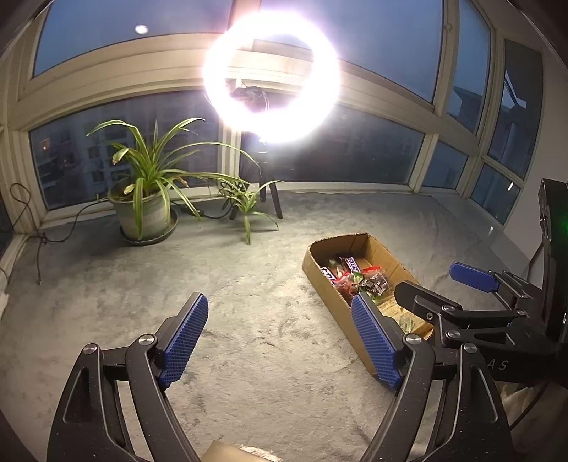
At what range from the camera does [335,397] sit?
0.781 ft

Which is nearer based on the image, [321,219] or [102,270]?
[102,270]

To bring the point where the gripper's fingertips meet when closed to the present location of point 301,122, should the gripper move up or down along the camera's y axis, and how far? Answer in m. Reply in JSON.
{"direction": "up", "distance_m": 0.275}

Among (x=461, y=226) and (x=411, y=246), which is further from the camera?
(x=461, y=226)

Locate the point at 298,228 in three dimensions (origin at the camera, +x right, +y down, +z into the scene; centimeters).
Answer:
(4.8, -1.9, 55.5)

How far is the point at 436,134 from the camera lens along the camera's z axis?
0.746 metres

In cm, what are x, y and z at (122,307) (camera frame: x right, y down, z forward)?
(-27.5, 12.5, 29.4)

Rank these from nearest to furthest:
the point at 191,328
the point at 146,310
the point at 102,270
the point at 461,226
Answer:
the point at 191,328, the point at 146,310, the point at 102,270, the point at 461,226

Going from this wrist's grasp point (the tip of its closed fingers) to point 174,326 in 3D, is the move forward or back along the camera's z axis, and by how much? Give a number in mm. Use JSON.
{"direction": "back", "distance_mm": 44}

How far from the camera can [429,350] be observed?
64 millimetres

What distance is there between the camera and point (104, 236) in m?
0.418

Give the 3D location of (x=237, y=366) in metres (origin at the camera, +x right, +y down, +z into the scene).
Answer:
(-0.060, 0.184, 0.264)

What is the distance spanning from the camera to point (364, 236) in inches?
18.22

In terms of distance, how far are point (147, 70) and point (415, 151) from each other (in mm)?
1081

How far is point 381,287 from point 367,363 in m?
0.160

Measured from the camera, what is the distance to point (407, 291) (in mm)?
130

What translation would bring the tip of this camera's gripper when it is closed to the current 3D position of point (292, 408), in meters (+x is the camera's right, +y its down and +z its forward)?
(0.017, 0.195, 0.092)

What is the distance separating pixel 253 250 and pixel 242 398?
0.301 metres

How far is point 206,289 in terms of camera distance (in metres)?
0.365

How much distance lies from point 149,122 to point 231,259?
0.426 meters

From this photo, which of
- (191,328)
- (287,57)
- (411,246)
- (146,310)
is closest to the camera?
(191,328)

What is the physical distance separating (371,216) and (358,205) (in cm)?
6.4

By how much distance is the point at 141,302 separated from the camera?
1.026 ft

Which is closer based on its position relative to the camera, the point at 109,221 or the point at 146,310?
the point at 146,310

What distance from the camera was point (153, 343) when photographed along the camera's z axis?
0.072 meters

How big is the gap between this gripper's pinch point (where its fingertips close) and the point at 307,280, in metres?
0.296

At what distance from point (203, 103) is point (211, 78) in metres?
0.189
